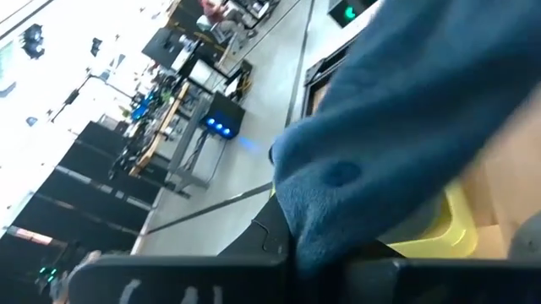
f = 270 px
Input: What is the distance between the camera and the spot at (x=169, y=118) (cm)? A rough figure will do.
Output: 346 centimeters
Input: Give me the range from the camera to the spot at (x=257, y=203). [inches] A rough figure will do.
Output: 94 inches
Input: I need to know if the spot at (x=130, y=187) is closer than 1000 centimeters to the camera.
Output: yes
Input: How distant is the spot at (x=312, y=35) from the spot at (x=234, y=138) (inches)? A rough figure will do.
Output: 65 inches
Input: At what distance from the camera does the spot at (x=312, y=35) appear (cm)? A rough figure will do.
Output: 344 centimeters
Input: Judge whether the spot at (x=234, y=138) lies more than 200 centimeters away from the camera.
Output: yes
